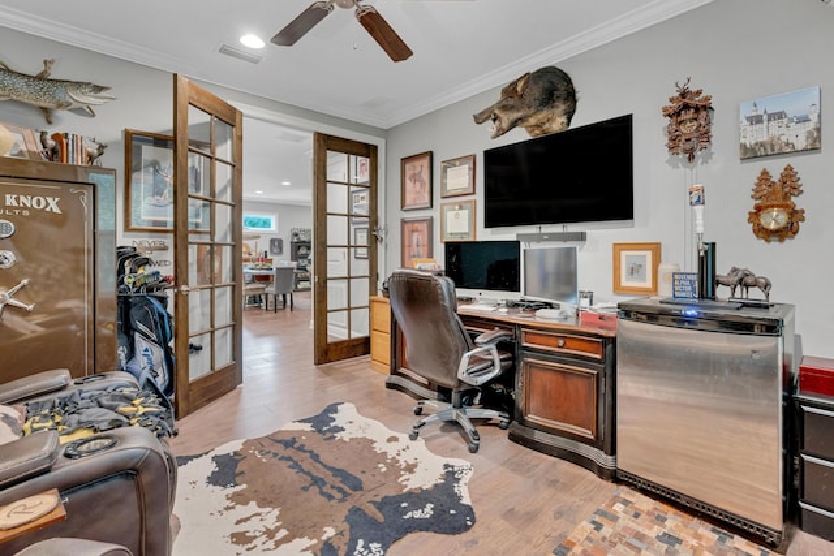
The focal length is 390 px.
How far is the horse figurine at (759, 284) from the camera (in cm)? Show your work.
Endpoints: (741, 283), (771, 288)
Real span ≈ 15.4 cm
Span in the image = sqrt((771 - 741)^2 + (288 - 283)^2) = 30 px
Distance from the camera = focal length * real span / span in the image = 390 * 15.4 / 30 = 200.2 cm
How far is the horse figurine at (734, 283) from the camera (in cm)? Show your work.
Endpoints: (749, 270), (730, 296)
Real span ≈ 16.5 cm
Span in the image = sqrt((749 - 730)^2 + (296 - 270)^2) = 32 px
Distance from the camera = focal length * real span / span in the image = 390 * 16.5 / 32 = 201.1 cm
